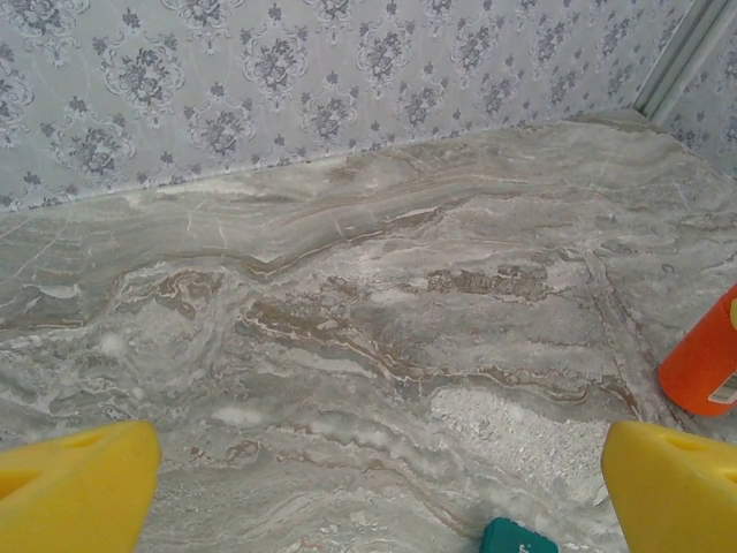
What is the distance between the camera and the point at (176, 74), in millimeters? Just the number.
396
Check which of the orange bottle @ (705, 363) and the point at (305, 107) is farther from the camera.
point at (305, 107)
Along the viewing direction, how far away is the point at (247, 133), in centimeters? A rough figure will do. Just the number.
47
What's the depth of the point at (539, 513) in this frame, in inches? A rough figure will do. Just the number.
11
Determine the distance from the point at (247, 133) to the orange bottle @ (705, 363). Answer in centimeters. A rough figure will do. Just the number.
45
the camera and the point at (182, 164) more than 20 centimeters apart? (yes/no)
yes
